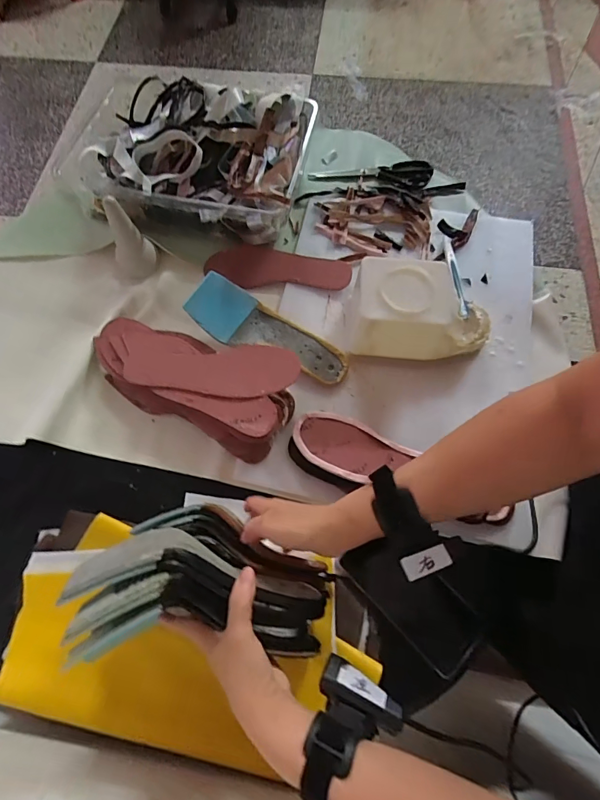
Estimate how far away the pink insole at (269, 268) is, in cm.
65.6
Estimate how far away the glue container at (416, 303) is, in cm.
56.2
